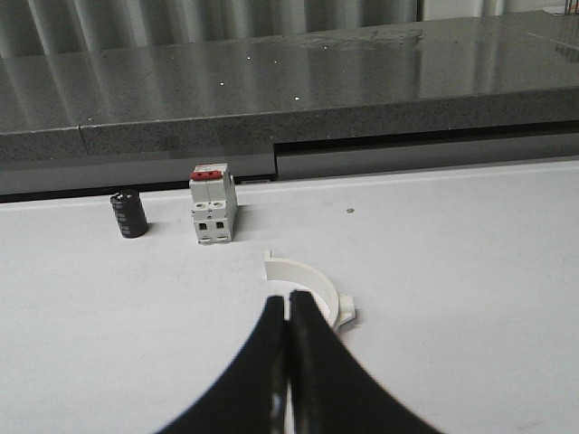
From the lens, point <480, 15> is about 1054 mm away.
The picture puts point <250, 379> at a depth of 75 mm.
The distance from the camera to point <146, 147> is 549 mm.
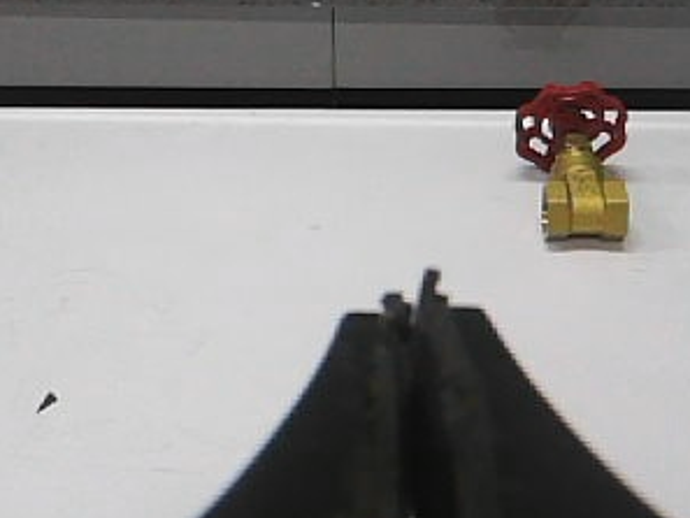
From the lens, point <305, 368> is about 416 mm away.
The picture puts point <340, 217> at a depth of 501 mm.
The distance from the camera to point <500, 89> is 586 mm.
